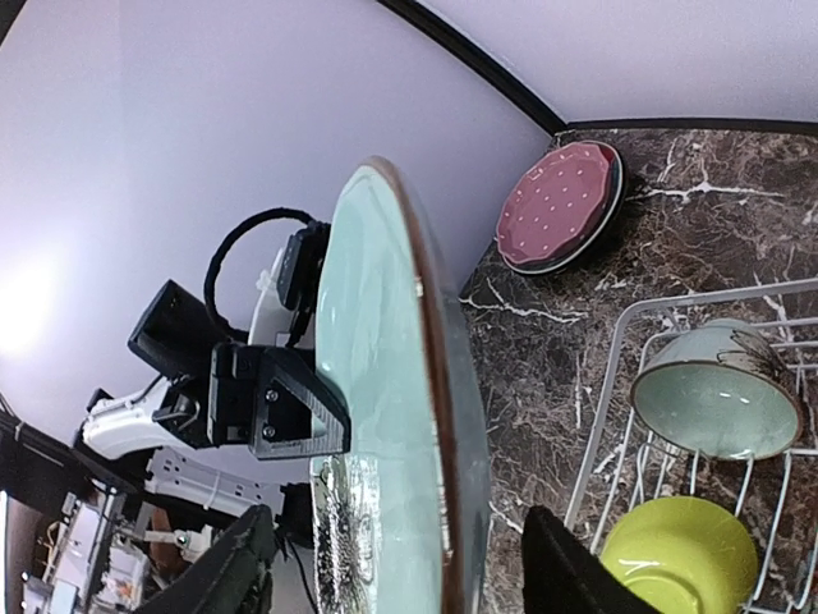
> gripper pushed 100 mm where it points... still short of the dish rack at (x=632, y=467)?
Yes.
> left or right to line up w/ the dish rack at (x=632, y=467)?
Hmm, right.
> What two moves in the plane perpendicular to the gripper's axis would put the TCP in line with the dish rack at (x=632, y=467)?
You'd move 208 mm right and 184 mm down.
